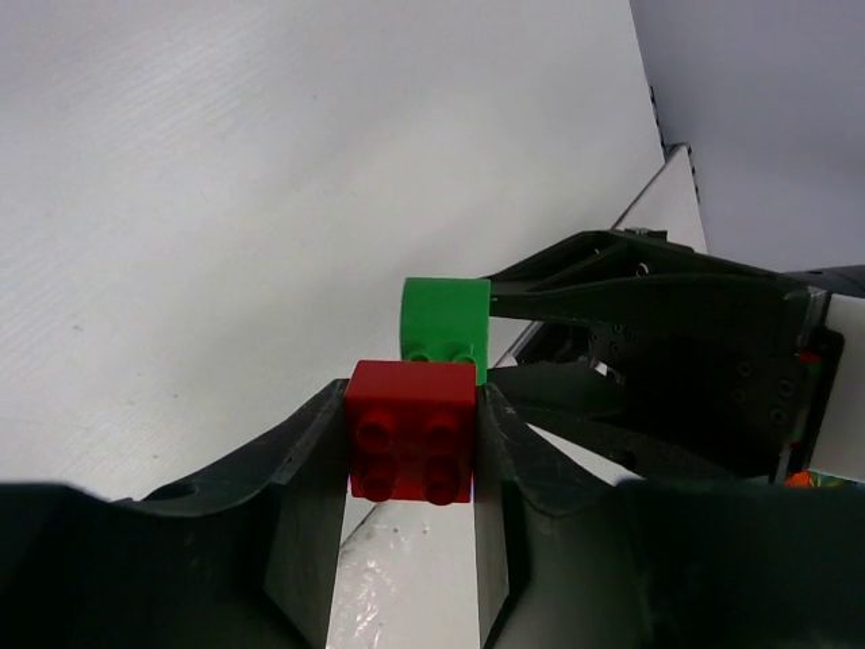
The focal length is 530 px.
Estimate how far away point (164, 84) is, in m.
0.292
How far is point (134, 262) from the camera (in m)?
0.299
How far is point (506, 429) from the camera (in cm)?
10.5
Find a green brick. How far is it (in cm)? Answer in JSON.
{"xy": [446, 311], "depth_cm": 18.7}
